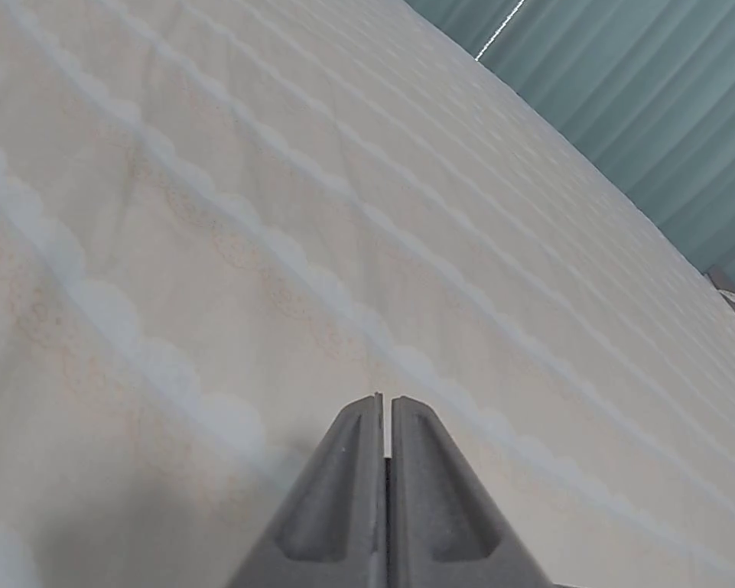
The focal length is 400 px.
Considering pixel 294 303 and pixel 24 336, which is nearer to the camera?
pixel 24 336

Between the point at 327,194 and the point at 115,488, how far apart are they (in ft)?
0.605

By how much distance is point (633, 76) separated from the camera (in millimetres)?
1065

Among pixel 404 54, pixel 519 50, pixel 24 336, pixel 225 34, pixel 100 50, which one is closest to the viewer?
pixel 24 336

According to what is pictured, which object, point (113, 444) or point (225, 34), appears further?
point (225, 34)

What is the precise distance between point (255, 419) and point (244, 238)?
0.270ft

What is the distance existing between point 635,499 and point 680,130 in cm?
146.8

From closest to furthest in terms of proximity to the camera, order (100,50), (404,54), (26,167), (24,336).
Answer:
1. (24,336)
2. (26,167)
3. (100,50)
4. (404,54)

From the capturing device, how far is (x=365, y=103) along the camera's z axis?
13.70 inches

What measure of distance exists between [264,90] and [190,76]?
58 mm

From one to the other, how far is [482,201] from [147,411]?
0.330 meters

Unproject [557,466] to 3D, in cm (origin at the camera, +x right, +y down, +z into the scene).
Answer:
(10.7, 10.4, 21.4)

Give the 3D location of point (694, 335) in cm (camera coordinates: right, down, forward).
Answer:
(55.5, 9.8, 57.0)

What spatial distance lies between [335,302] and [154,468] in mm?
106

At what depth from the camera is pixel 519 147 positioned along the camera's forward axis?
58.3 centimetres

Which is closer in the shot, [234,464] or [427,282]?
[234,464]

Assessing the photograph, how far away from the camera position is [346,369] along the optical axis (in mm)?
175

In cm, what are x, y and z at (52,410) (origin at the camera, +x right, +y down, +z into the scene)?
(-9.3, 3.9, 10.2)

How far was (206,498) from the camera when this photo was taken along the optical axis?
0.386ft

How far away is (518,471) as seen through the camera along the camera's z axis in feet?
0.644

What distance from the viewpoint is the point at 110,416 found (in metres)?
0.113

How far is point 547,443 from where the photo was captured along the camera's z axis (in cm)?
22.0

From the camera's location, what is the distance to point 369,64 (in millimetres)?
424
